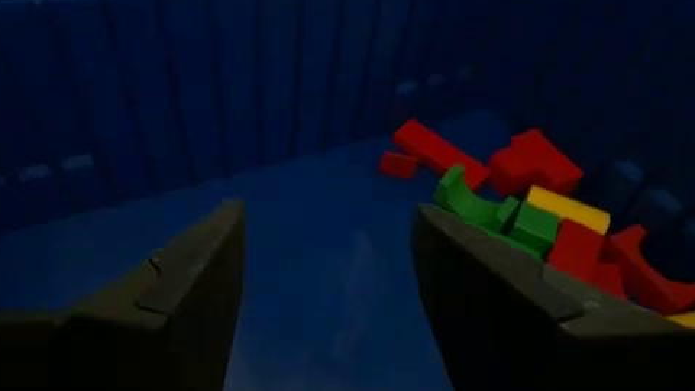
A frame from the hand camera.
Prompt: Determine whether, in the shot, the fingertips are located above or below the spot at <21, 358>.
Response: In the shot, the fingertips are above the spot at <21, 358>.

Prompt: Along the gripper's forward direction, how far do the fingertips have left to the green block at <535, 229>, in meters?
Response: The green block at <535, 229> is 0.221 m ahead.

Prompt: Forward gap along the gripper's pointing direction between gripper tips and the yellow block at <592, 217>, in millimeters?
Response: 230 mm or so.

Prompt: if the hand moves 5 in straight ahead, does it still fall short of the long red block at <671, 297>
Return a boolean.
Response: true

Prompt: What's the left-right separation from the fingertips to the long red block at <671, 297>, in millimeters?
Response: Just about 261 mm right.

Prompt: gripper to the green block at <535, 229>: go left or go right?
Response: Right for the green block at <535, 229>.

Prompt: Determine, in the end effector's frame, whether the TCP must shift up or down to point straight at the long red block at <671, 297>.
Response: You'd move down.

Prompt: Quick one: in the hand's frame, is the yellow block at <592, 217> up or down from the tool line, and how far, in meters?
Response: The gripper should go 0.134 m down.

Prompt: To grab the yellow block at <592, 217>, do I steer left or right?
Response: Confirmed: right.

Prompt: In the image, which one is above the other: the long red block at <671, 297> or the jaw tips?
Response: The jaw tips appear above the long red block at <671, 297> in the image.

